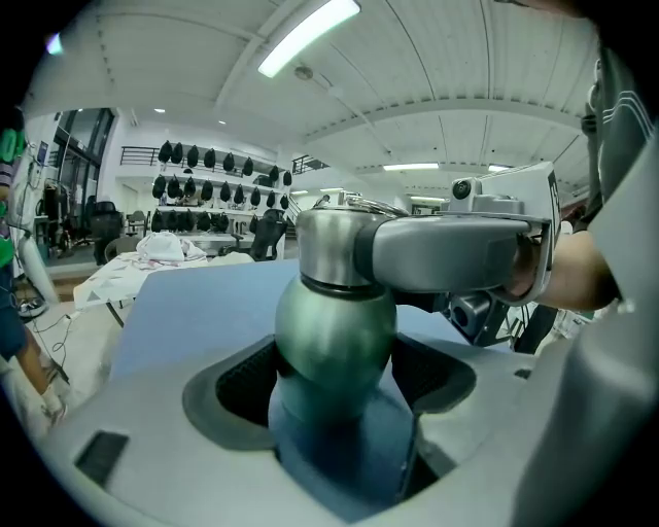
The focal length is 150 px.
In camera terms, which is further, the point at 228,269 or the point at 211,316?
the point at 228,269

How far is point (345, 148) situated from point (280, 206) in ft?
7.157

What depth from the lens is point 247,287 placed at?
28.3 centimetres

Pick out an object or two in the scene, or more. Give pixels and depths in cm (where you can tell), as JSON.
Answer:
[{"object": "green metal bottle", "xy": [336, 328], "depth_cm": 7.9}, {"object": "lid", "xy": [324, 248]}]

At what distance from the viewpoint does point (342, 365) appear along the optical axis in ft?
0.260

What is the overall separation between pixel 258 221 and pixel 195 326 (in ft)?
5.948

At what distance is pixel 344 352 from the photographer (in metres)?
0.079

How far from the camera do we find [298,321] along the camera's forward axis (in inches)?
3.33

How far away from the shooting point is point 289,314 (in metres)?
0.089

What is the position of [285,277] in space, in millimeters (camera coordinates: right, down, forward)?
(-115, 41, 372)

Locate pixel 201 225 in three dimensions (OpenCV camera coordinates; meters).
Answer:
(-1.679, -0.448, 1.615)

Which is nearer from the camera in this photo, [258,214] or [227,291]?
[227,291]

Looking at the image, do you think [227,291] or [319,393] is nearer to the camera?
[319,393]

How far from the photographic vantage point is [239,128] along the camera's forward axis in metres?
2.188

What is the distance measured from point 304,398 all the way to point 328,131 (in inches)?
136.31

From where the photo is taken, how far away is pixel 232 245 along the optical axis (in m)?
2.210

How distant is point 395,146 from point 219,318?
3.825 meters

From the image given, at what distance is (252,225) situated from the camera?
2.084 meters
